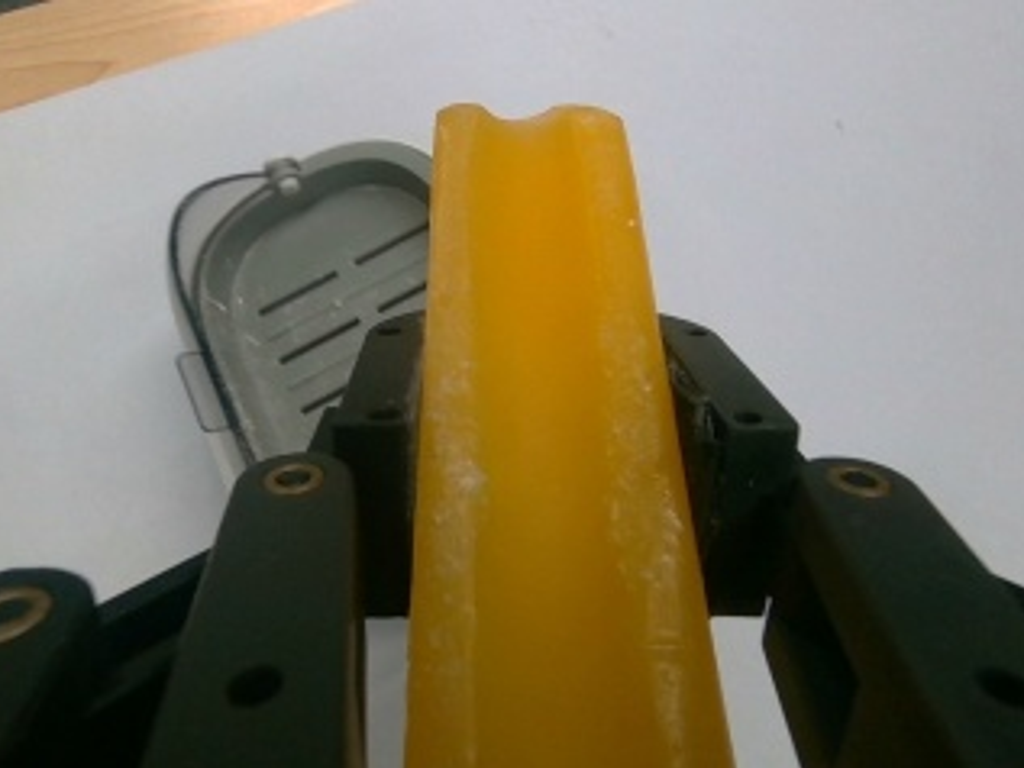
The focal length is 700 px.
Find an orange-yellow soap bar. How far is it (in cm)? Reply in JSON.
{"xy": [563, 679], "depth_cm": 6.8}
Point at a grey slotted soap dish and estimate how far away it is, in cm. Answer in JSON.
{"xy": [298, 250], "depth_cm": 20.3}
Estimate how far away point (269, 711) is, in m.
0.050
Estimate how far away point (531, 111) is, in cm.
26.7
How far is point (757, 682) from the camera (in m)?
0.212
